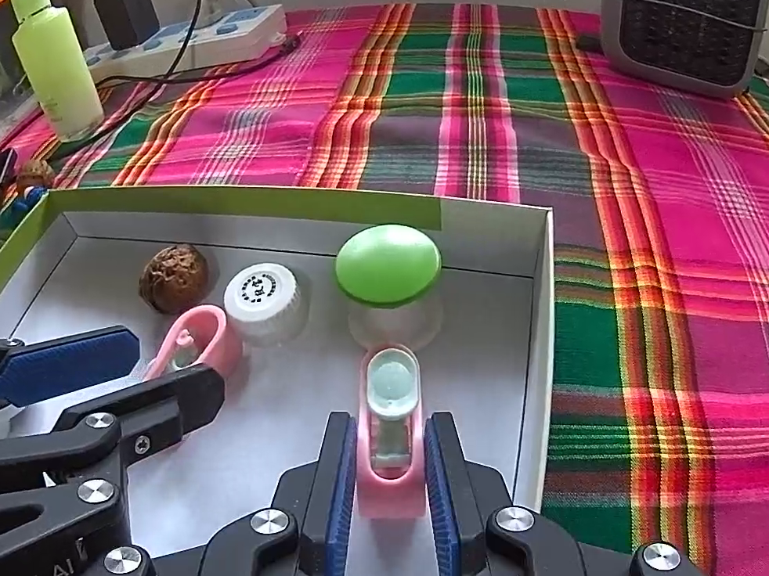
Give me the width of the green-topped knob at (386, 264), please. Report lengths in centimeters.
3.3cm, roughly.
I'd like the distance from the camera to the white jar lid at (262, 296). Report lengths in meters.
Around 0.162m.
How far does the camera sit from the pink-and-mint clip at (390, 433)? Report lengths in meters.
Maybe 0.123m.
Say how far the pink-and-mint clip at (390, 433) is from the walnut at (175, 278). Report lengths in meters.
I get 0.103m.
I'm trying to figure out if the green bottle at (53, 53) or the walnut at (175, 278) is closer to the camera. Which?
That's the walnut.
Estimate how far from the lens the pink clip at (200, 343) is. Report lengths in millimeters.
It's about 163mm away.
